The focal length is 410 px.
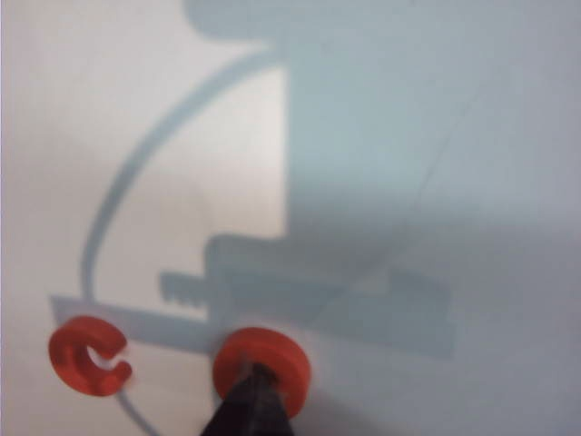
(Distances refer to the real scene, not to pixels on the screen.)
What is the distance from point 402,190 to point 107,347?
74mm

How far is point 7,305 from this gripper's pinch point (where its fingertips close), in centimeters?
6.0

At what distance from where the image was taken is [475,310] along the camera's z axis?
7.3cm

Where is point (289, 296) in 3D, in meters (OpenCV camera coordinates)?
(-0.001, 0.015, 0.079)

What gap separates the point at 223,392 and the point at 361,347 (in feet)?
0.125

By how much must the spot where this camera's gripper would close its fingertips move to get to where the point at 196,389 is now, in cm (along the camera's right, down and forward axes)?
(-1.5, 0.4, 0.3)

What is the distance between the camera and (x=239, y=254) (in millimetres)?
77

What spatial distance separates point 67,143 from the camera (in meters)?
0.074

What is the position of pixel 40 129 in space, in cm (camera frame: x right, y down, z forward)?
(-4.6, -1.6, 7.4)

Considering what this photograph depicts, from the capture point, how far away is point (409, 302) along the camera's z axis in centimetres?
7.4

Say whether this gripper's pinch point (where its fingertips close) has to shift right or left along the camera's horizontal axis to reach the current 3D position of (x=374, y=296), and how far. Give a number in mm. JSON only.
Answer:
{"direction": "right", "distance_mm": 23}

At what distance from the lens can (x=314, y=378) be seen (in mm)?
87

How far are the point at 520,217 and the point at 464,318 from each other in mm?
20

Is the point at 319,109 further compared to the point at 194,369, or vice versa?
the point at 194,369

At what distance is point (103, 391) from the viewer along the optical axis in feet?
0.335

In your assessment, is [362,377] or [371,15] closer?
[371,15]

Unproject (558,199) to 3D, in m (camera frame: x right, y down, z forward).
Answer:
(0.041, -0.003, 0.065)

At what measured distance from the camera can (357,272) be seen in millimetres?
74

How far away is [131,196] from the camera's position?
77 millimetres

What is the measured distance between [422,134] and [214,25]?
0.035 m

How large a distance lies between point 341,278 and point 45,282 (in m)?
0.065

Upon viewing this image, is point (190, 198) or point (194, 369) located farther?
point (194, 369)

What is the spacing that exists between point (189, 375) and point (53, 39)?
0.241 feet

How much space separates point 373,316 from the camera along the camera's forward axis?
0.076 meters
